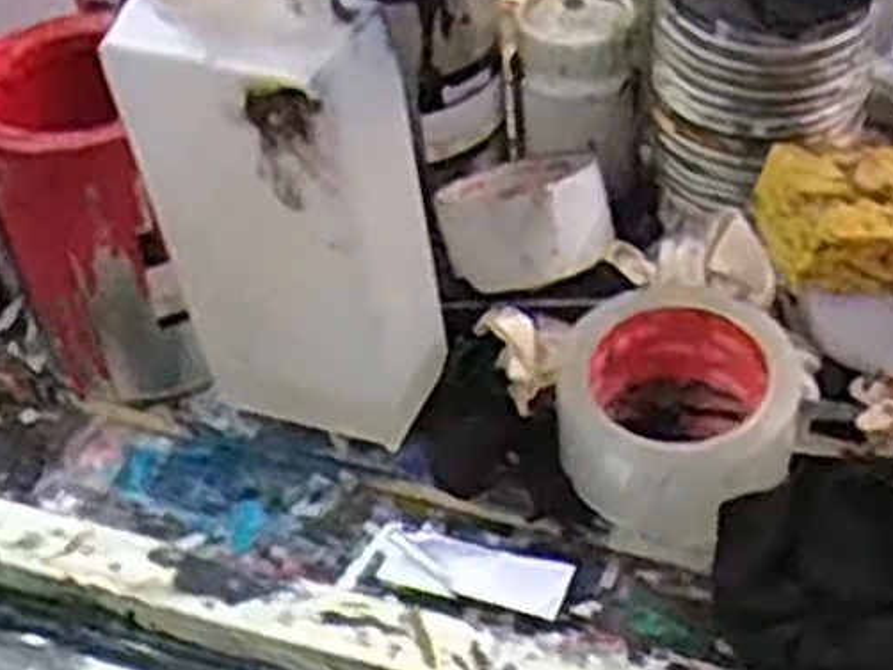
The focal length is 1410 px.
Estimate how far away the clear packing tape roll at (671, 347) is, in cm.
61.0
